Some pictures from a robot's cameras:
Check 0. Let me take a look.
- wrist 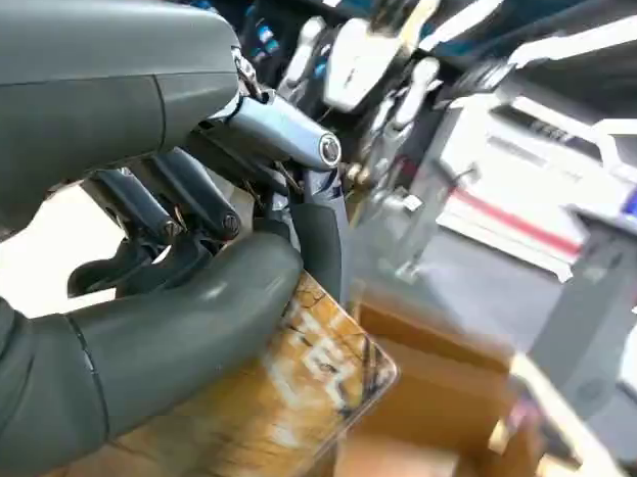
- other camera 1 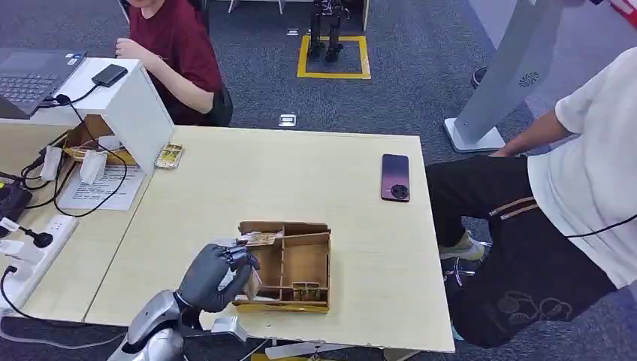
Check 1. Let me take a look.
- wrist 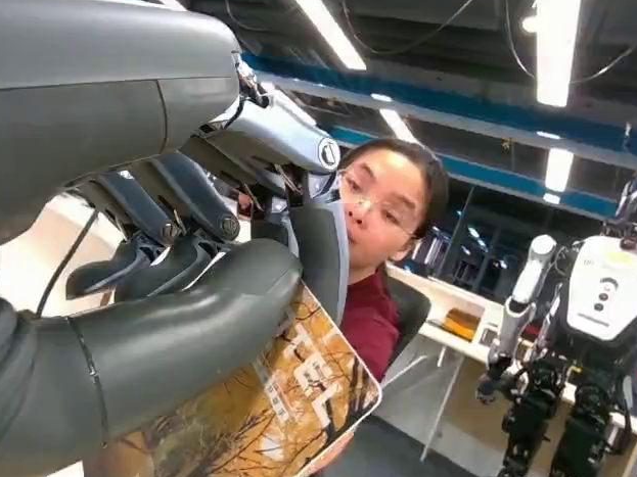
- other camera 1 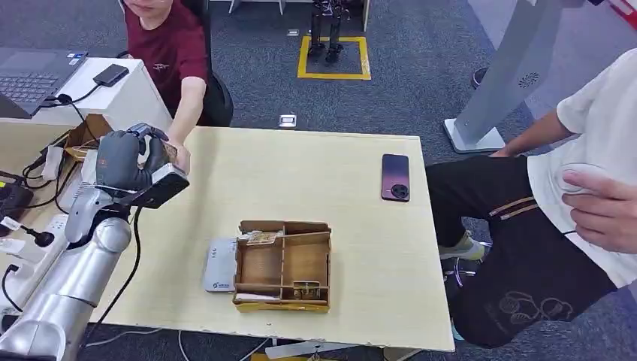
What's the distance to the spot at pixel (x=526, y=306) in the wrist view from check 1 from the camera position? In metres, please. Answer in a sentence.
The depth of the spot at pixel (x=526, y=306) in the wrist view from check 1 is 1.7 metres.

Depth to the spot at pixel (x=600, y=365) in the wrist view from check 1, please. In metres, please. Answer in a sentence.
The spot at pixel (x=600, y=365) in the wrist view from check 1 sits 1.5 metres from the camera.

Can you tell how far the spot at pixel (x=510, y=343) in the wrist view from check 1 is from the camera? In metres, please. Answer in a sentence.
Measured from the camera, the spot at pixel (x=510, y=343) in the wrist view from check 1 is 1.8 metres away.

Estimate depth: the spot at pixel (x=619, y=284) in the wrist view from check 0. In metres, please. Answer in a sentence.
The camera depth at the spot at pixel (x=619, y=284) in the wrist view from check 0 is 1.2 metres.

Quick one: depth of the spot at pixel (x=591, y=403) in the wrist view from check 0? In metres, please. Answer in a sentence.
The distance between the lens and the spot at pixel (x=591, y=403) in the wrist view from check 0 is 1.3 metres.

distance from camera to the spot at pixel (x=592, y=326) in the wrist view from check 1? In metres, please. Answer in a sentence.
The spot at pixel (x=592, y=326) in the wrist view from check 1 is at a depth of 1.5 metres.

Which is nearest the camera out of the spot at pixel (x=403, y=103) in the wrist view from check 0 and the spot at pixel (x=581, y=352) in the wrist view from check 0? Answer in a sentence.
Looking at the spot at pixel (x=403, y=103) in the wrist view from check 0 and the spot at pixel (x=581, y=352) in the wrist view from check 0, what sits nearer the lens is the spot at pixel (x=581, y=352) in the wrist view from check 0.

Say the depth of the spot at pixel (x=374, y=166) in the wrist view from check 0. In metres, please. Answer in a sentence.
The distance from the camera to the spot at pixel (x=374, y=166) in the wrist view from check 0 is 2.0 metres.

